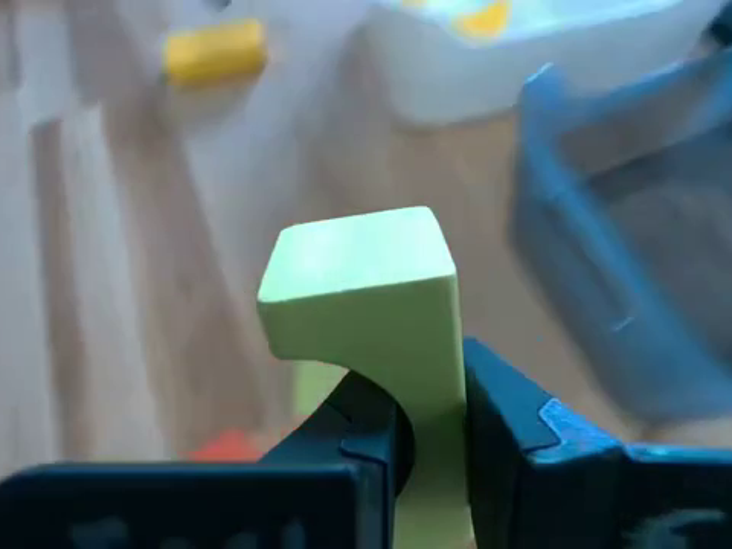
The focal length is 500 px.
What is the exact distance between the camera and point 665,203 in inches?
9.83

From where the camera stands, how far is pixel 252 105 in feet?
0.98

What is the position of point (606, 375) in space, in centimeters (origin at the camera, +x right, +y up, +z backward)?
(9.9, -4.2, -20.1)

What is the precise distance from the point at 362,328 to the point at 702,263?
0.22 m

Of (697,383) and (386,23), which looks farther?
(386,23)

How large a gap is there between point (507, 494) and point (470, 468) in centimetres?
1.8

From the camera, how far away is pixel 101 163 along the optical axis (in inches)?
11.38

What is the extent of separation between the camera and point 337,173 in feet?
0.88

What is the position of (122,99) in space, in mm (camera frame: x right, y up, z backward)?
(-152, 109, -313)

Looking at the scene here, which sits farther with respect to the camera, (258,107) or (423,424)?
(258,107)

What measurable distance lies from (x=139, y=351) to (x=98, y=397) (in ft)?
0.08

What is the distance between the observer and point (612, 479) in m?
0.04

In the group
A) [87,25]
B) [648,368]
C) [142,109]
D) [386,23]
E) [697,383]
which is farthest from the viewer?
[87,25]

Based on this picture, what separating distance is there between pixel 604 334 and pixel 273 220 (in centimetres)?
16.3

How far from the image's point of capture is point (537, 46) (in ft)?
0.79

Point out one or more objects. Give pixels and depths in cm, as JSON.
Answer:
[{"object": "light green block", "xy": [365, 290], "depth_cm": 7.7}]

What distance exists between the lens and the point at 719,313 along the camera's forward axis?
0.723 ft

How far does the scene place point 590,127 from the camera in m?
0.23
